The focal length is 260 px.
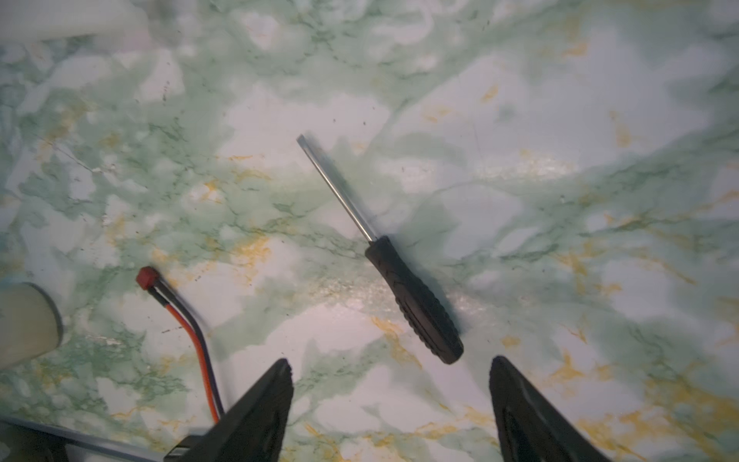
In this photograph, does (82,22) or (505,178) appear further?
(82,22)

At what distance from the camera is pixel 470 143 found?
127mm

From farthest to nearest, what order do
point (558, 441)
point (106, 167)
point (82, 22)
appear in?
point (106, 167), point (82, 22), point (558, 441)

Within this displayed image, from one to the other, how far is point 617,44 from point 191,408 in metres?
0.343

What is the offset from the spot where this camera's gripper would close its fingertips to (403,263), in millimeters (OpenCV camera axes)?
(14, -30, 51)

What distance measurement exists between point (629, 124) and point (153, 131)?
266 millimetres

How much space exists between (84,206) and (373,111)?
239 millimetres

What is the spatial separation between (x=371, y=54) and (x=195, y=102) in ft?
0.378

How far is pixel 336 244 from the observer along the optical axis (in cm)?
15.4

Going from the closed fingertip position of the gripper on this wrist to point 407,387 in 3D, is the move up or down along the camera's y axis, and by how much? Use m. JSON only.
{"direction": "down", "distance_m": 0.043}

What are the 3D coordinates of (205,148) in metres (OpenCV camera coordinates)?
(-0.112, -0.045, 0.164)

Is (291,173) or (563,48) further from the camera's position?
(291,173)

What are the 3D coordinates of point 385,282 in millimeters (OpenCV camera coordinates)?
(2, 32, 150)

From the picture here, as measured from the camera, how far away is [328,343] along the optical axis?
0.167m

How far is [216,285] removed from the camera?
18.0cm

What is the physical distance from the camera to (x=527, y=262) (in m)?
0.130

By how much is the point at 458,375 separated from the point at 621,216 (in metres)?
0.111

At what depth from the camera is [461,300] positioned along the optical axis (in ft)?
0.465

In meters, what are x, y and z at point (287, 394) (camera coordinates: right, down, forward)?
(-0.033, 0.055, 0.089)

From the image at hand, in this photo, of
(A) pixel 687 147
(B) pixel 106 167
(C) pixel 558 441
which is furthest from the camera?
(B) pixel 106 167

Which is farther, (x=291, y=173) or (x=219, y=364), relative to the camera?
(x=219, y=364)

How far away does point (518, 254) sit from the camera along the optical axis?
0.131 m

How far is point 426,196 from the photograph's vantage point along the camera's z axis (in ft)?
0.448

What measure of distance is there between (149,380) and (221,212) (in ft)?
0.537

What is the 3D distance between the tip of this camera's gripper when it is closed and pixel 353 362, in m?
0.079

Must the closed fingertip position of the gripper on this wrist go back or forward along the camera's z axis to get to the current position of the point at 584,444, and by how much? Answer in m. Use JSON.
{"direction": "back", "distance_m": 0.031}

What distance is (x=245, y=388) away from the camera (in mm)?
191
